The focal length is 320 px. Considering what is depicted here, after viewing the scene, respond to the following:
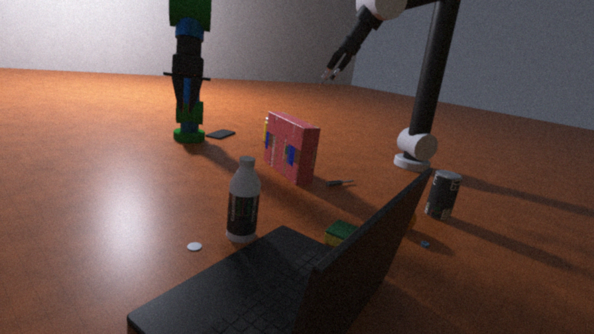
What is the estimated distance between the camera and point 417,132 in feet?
3.980

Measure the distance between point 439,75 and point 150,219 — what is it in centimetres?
103.4

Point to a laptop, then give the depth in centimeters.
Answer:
[280,278], 52.5 centimeters

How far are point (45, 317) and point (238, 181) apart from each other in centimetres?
32.8

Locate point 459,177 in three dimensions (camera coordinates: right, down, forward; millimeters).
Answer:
(410, 28, 814)

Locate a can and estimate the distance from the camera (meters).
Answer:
(443, 195), 0.825 meters

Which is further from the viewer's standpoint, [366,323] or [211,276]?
[211,276]

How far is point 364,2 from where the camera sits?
0.940 m

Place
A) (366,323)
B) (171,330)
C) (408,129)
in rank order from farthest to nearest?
(408,129)
(366,323)
(171,330)

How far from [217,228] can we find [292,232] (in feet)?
0.514

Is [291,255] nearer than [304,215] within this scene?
Yes

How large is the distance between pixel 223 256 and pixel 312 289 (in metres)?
0.390

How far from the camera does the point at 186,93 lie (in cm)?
116.6

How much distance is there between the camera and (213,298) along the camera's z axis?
46.6 cm

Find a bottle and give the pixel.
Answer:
(243, 202)

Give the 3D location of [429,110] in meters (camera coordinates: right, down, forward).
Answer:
(0.487, -0.208, 1.180)

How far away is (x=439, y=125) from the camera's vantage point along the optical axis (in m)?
2.478

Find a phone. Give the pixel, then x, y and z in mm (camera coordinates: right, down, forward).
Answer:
(220,134), at (-321, -138, 1349)

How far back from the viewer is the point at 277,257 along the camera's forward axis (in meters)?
0.580

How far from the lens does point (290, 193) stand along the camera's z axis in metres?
0.884

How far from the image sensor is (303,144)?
0.907 meters
